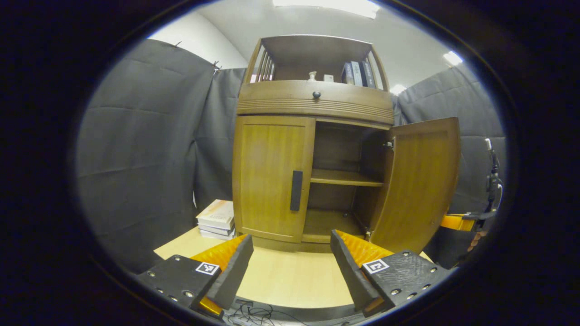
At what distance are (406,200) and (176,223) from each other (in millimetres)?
1269

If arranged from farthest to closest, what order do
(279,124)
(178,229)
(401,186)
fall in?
(178,229)
(279,124)
(401,186)

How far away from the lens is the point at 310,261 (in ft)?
1.68

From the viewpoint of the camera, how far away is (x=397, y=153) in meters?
0.38

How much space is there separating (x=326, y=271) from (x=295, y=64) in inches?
51.73

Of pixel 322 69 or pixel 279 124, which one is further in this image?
pixel 322 69

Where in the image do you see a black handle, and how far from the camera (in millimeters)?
(296,190), 468 millimeters

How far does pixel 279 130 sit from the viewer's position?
0.48 meters

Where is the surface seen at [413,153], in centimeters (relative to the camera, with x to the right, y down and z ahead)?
(34.3, -3.7, 28.8)

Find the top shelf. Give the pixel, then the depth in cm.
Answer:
(290,81), 45.8 cm

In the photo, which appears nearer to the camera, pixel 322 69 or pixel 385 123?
pixel 385 123

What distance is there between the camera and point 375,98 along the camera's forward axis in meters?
0.40

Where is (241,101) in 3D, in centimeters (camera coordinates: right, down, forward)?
(-18.7, -28.4, 49.6)

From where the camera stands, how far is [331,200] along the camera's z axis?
85.7 centimetres

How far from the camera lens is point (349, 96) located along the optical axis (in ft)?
1.39

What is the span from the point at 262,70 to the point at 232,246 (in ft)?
2.85

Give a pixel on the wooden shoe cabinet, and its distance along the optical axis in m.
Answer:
[312,97], 0.450 m

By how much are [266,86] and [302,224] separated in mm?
616

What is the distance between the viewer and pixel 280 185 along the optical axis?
19.83 inches

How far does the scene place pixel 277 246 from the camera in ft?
1.91

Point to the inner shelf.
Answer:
(345, 178)
